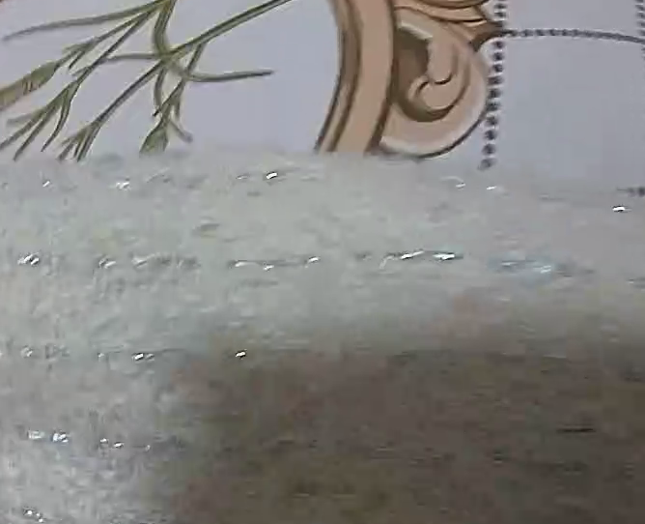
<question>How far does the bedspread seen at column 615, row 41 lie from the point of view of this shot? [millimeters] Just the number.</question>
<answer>142</answer>
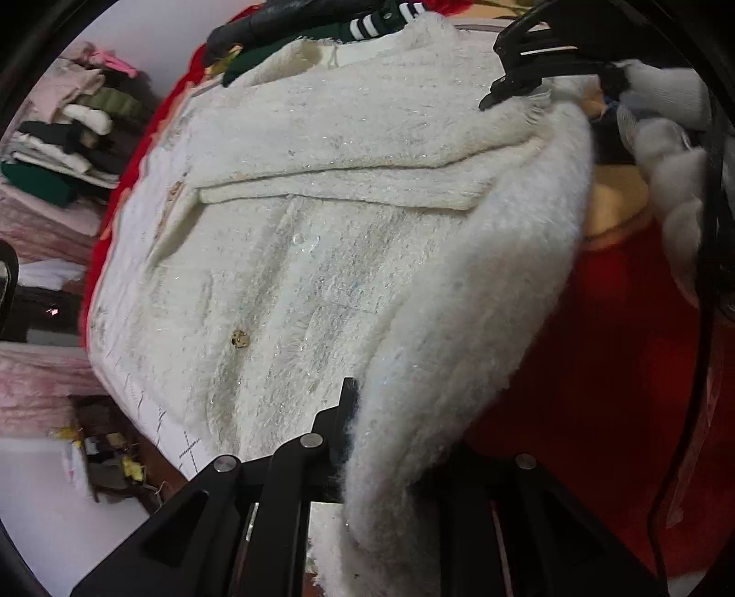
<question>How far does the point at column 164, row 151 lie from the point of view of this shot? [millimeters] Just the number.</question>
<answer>408</answer>
